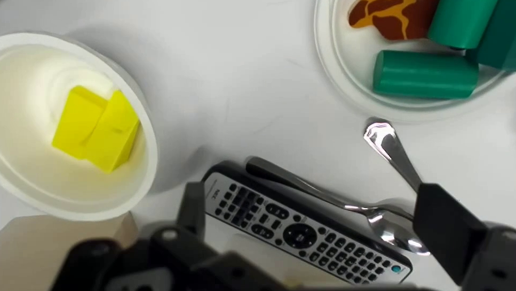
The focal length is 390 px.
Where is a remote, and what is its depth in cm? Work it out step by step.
Location: (301, 236)
Opposite edges: (202, 179), (397, 283)
Size in the image = √((397 - 202)² + (283 - 179)²) = 221 px
Physical size ≈ 20.1 cm
Distance from the camera = focal length × physical size / size in the image = 390 × 20.1 / 221 = 35.5 cm
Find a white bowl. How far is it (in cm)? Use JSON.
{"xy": [8, 130], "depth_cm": 31.6}
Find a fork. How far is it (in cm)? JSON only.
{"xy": [395, 153], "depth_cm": 31.3}
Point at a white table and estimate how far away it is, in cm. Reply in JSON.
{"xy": [232, 66], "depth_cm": 29.9}
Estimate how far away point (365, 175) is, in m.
0.33
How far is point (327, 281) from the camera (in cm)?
36.9
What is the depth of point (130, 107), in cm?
30.5
